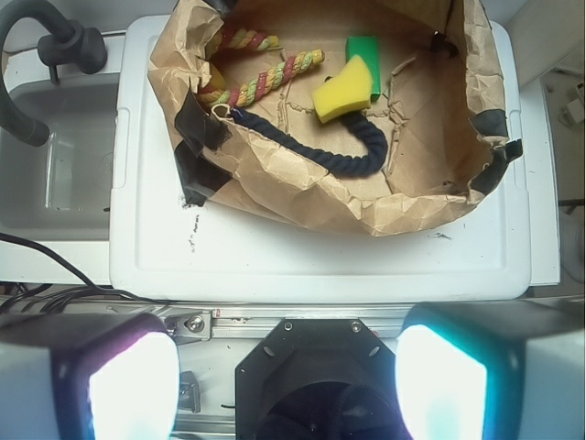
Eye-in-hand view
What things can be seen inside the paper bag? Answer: Yellow sponge, green block, multicolored rope, dark blue rope
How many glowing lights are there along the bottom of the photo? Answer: There are two glowing lights.
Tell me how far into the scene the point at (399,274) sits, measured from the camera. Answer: 11.3 inches
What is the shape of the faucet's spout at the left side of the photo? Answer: Curved, like a hook
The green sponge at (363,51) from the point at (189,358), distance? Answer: 13.9 inches
